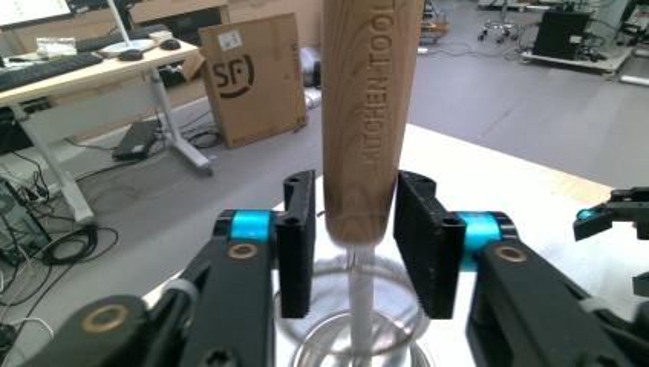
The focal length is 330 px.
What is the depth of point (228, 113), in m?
1.809
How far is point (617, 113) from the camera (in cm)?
201.7
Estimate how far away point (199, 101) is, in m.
2.491
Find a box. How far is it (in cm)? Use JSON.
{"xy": [251, 68], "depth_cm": 174.7}
